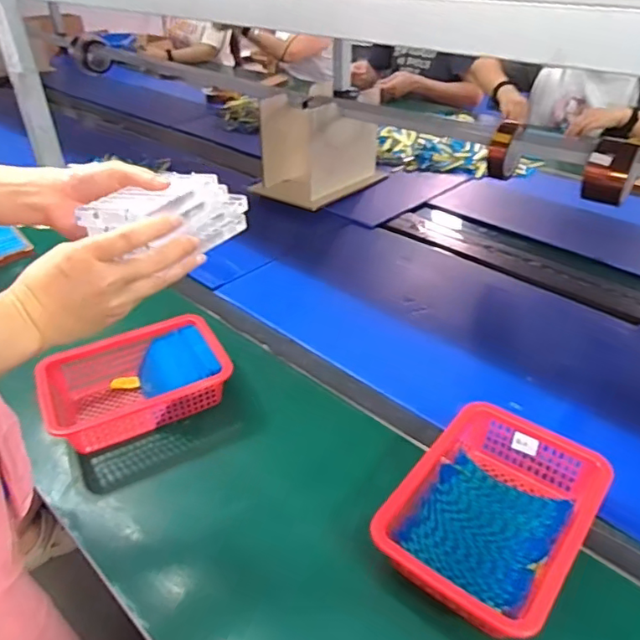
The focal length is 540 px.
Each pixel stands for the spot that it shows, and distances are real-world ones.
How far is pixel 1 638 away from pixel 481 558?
1.354 ft

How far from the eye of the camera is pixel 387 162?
141.5cm

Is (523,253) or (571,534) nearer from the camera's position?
(571,534)

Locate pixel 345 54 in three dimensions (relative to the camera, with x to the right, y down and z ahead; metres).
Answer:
(0.073, -0.768, 1.599)

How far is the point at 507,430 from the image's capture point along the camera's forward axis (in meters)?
0.612

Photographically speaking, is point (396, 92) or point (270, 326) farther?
point (396, 92)

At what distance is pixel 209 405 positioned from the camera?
688mm

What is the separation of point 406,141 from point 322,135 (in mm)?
446

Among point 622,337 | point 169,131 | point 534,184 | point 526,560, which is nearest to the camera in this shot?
point 526,560

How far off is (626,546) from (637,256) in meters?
0.716

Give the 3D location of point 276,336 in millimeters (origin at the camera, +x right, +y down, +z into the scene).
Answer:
(-67, 25, 819)

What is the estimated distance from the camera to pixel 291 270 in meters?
1.009

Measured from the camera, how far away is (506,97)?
163.2 cm

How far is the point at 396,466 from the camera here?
63.9cm

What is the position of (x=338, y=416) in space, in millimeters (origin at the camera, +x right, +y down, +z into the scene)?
(22, 118, 662)

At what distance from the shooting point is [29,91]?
0.993 metres

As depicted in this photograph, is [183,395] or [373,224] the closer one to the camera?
[183,395]

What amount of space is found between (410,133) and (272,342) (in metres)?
0.941

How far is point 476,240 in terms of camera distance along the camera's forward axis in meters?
1.079

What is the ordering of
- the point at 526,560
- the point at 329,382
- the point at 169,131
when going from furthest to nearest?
the point at 169,131 > the point at 329,382 > the point at 526,560

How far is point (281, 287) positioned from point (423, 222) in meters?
0.361

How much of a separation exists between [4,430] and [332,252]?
67.3cm

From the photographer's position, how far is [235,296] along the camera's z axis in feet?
3.035
